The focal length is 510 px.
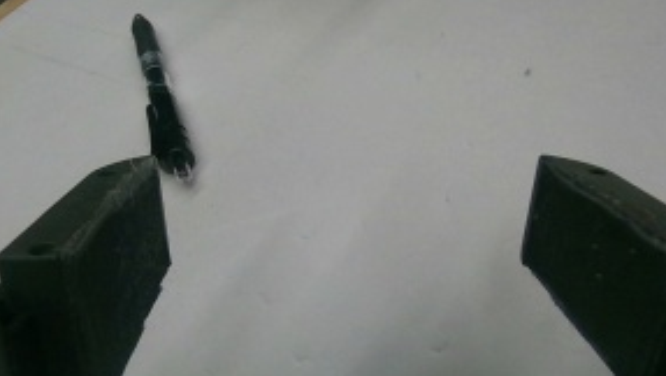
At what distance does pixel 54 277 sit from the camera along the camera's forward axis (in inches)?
2.71

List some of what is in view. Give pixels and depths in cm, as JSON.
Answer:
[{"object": "pen", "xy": [158, 105], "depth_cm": 21.4}]

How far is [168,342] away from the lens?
14.6 cm

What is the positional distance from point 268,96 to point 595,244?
15.2cm

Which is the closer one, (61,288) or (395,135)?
(61,288)

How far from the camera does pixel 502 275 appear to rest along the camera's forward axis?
5.23 inches

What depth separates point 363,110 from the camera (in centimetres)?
19.0

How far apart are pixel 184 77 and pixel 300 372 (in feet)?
0.530

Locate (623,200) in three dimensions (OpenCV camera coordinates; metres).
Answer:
(0.048, 0.002, 0.085)

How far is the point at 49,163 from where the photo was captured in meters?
0.225

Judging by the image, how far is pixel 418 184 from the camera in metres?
0.160

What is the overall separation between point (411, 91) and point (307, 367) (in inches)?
4.25

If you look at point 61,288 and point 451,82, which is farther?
point 451,82

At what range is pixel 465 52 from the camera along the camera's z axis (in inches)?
7.73

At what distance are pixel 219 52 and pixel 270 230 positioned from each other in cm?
12.0

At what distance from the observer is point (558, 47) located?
0.184 meters

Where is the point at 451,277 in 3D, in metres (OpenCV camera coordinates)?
(0.032, 0.024, 0.136)

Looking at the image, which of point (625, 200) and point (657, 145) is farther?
point (657, 145)
